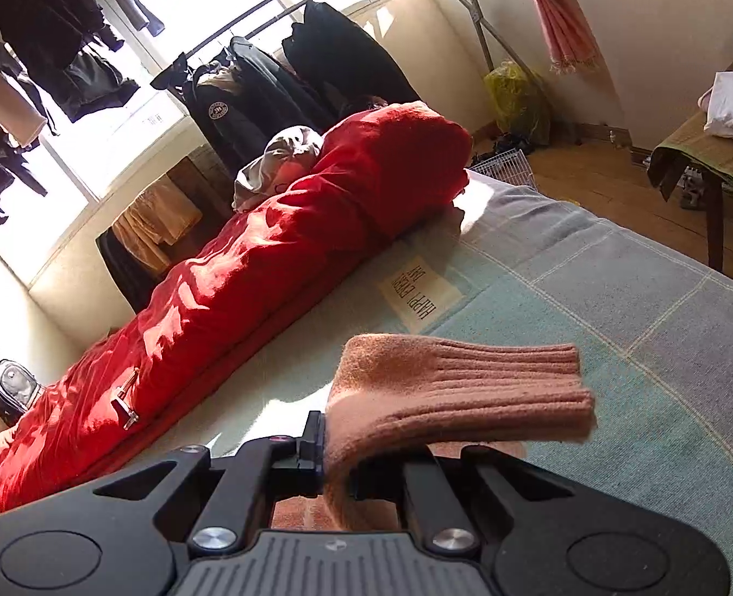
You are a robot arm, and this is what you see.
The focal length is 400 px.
depth difference (the spot at (280, 358) farther than the spot at (615, 249)):
18.3 cm
the spot at (508, 333) depth (from camera):
37.8 cm
the spot at (615, 249) to the spot at (508, 333) straight line:
16.8 cm
